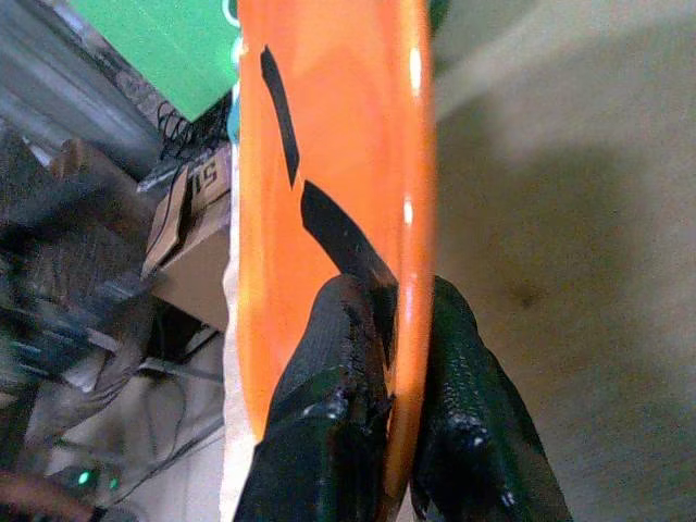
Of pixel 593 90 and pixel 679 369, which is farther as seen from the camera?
pixel 593 90

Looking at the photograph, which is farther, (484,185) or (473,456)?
(484,185)

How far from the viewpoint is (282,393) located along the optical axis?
0.212ft

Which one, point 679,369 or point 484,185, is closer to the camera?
point 679,369

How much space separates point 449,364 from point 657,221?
0.444 feet

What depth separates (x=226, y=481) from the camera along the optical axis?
8.48 inches

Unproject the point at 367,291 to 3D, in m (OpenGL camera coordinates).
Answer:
(0.004, -0.007, -0.087)

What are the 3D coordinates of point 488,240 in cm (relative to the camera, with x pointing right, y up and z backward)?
(6.2, 0.7, -19.5)

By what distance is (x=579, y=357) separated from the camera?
0.489ft

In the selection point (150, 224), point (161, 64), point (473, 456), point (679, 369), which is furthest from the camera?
point (150, 224)

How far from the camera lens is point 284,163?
176 mm

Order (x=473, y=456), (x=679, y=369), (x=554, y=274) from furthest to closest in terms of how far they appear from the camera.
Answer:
(x=554, y=274)
(x=679, y=369)
(x=473, y=456)

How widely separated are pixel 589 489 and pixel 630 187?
0.360 ft

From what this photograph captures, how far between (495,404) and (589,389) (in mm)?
103

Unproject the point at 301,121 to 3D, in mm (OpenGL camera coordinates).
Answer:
(-16, 47, -155)

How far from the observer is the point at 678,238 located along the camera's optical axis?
150mm

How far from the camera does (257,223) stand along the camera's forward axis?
22.1 centimetres

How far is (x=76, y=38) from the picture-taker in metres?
1.066

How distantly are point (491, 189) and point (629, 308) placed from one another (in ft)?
0.275

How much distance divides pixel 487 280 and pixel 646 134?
8.5 centimetres

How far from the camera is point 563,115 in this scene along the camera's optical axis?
207mm

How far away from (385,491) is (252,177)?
0.617ft

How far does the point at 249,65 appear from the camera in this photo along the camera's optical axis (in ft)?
0.723
